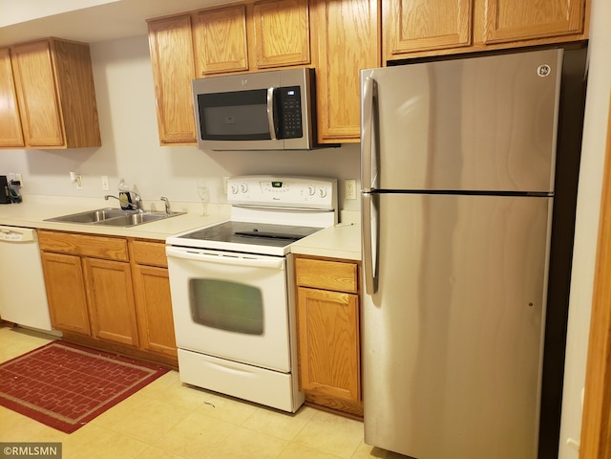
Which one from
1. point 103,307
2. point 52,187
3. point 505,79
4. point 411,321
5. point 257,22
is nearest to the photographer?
point 505,79

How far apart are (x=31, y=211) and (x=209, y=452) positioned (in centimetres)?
246

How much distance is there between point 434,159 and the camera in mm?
1682

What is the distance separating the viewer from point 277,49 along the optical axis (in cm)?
237

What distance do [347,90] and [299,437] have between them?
171cm

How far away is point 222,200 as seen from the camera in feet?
10.3

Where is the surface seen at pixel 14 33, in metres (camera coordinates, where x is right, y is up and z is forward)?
(-1.92, 1.29, 3.03)

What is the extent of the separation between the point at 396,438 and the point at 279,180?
1.53 metres

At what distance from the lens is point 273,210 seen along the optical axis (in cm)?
282

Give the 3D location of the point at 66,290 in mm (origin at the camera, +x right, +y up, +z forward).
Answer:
(-1622, -411, 3117)

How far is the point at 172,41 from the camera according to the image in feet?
8.70

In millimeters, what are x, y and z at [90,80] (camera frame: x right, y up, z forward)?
(-1599, 1103, 3414)

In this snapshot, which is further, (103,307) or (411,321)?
(103,307)

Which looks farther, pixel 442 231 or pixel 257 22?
pixel 257 22

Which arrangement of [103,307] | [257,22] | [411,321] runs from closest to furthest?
[411,321] < [257,22] < [103,307]

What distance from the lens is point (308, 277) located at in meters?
2.22

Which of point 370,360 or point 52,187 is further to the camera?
point 52,187

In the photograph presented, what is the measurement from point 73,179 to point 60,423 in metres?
2.05

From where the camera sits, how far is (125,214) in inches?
133

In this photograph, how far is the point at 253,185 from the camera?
2859 millimetres

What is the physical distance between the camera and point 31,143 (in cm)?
345

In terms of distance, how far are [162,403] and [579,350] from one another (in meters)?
2.19

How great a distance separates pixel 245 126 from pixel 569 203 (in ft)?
5.25
